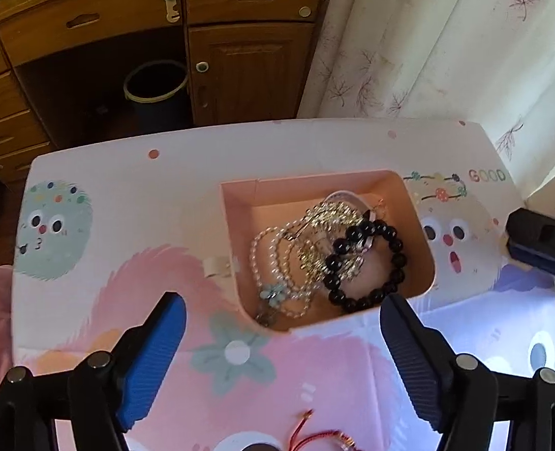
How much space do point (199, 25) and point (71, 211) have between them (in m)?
0.587

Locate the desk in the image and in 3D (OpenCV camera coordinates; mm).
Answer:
(129, 9), at (-339, -487, 527)

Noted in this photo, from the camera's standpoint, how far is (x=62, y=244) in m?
0.266

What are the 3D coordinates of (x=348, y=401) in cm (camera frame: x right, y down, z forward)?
(6.2, 15.5, 23.9)

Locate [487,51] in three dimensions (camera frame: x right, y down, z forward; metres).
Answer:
(0.283, -0.233, 0.302)

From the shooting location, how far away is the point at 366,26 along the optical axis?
52.5 cm

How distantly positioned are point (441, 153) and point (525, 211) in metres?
0.291

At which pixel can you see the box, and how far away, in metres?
[241, 218], 0.294 metres

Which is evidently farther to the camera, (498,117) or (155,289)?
(498,117)

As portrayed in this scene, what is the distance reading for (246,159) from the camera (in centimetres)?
33.2

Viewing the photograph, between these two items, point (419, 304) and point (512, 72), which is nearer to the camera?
point (419, 304)

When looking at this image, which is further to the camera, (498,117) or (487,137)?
(487,137)

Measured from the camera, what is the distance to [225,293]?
0.270m

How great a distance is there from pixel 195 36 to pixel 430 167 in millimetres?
630

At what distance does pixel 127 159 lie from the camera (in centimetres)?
31.6

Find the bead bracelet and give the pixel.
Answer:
[383, 274]

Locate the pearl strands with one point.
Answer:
[269,264]

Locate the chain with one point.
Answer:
(327,228)

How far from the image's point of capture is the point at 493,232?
0.333 meters

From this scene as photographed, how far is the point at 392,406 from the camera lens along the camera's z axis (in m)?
0.239

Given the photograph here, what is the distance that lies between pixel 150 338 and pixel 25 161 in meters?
1.166

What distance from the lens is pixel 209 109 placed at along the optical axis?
0.901 metres
